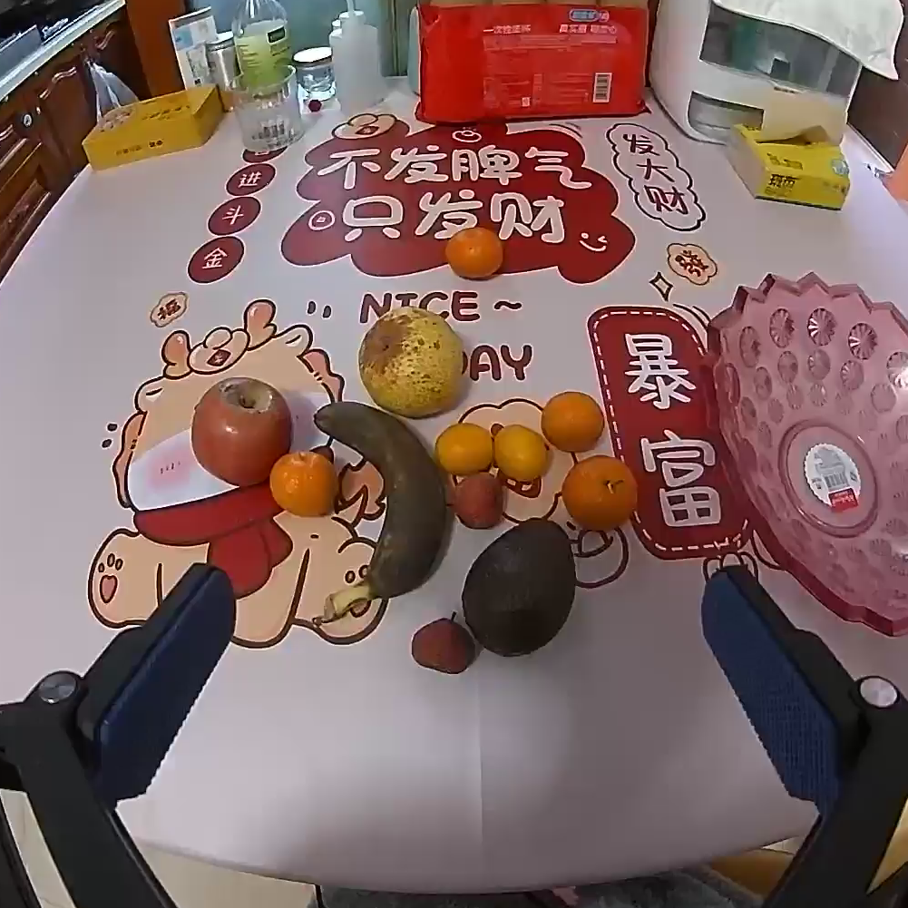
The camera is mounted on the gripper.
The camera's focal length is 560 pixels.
**If the image were flipped so that up becomes down, which side of the dark overripe banana would the red apple be on, left or right? Return JSON.**
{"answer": "left"}

**In the camera's image, would moving the red apple straight to the right head it toward the yellow pear? Return JSON.**
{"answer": "yes"}

**Sweeping your gaze down the frame from its upper edge, which would you notice first, the yellow pear or the dark overripe banana? Return JSON.**
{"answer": "the yellow pear"}

**If you guide a person sharing the camera's view toward the yellow tissue box at (793,165) by clock directions, with 12 straight ahead, is it closer to 9 o'clock or 3 o'clock? Return JSON.**
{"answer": "3 o'clock"}

**If the yellow tissue box at (793,165) swapped spots with whatever lies at the centre of the frame, would the yellow tissue box at (793,165) head right or left? Return JSON.**
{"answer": "left"}

